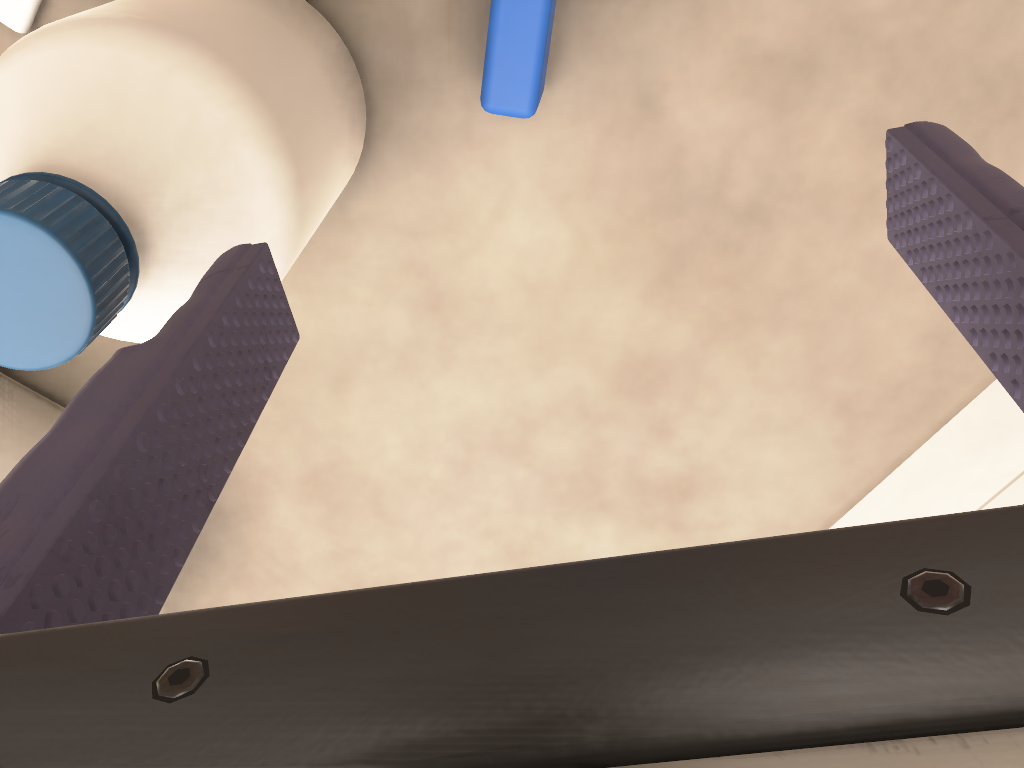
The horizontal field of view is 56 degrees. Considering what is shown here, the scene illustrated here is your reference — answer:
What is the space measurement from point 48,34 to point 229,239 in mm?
62

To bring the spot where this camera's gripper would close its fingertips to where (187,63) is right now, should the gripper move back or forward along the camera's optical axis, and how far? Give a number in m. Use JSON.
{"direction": "forward", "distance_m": 0.020}

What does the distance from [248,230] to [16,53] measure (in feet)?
0.215

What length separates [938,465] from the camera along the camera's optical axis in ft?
4.535

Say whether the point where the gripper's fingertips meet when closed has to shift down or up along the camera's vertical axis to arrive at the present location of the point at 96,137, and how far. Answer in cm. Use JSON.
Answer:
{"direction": "up", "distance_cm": 2.4}

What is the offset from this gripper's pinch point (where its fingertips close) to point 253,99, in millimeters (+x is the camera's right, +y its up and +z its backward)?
(-76, 38, -29)

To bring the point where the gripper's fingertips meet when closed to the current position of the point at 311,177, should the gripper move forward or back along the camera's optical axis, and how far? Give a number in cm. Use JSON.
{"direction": "forward", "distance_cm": 5.3}

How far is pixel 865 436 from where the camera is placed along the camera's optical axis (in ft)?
1.259

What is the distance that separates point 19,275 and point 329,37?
150 millimetres

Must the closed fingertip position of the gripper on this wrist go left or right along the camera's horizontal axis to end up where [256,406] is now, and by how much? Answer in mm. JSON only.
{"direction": "left", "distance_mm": 63}

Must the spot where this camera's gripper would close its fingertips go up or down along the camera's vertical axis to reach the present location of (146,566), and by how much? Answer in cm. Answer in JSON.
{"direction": "down", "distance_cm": 5.7}

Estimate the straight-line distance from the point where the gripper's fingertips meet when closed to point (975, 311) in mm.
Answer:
82

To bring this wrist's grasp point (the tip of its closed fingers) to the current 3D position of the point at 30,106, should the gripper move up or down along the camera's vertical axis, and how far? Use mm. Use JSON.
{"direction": "up", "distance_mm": 32}

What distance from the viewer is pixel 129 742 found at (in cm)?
7.3

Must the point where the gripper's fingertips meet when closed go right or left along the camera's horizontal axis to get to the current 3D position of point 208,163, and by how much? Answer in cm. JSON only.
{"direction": "left", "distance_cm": 8.4}

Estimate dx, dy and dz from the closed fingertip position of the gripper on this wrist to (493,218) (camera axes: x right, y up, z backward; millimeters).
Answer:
(-20, 29, -143)

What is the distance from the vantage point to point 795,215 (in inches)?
13.44

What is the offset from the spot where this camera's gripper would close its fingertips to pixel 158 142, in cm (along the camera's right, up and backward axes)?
(-9.3, 2.4, -1.3)

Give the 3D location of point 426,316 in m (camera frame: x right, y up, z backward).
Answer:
(-0.033, 0.026, -0.369)

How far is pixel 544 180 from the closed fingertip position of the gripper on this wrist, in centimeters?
14.1
